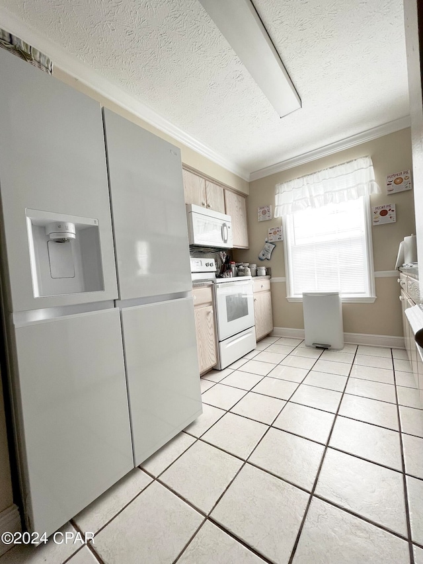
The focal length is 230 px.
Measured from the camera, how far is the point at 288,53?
1.67 meters

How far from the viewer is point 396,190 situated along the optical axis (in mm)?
2580

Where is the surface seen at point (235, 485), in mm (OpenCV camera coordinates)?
(112, 947, 1085)

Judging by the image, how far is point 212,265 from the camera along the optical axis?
2920mm

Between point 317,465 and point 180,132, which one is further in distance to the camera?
point 180,132

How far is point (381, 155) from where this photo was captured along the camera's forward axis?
267cm

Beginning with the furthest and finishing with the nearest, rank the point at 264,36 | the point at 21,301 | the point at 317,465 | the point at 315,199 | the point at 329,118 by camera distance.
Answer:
the point at 315,199
the point at 329,118
the point at 264,36
the point at 317,465
the point at 21,301

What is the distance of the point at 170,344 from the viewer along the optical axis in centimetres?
139

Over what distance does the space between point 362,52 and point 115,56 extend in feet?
5.81

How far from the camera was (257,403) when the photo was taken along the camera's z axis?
5.73 feet

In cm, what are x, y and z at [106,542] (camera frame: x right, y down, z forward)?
(-40, 99, 88)

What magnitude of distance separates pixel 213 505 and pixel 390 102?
346cm

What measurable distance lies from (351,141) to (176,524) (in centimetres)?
373

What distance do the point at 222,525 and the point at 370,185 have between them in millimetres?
3238

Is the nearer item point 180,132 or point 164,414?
point 164,414

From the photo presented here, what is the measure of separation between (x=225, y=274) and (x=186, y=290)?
1.87 meters

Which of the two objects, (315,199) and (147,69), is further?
(315,199)

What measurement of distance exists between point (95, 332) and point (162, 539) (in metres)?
0.83

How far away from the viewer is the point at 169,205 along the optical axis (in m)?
1.42

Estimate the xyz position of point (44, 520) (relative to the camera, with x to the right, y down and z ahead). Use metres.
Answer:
(-0.61, 0.88, 0.86)

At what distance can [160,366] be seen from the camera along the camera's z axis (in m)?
1.32

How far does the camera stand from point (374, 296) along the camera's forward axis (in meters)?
2.78

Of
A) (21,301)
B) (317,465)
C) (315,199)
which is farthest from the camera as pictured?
(315,199)
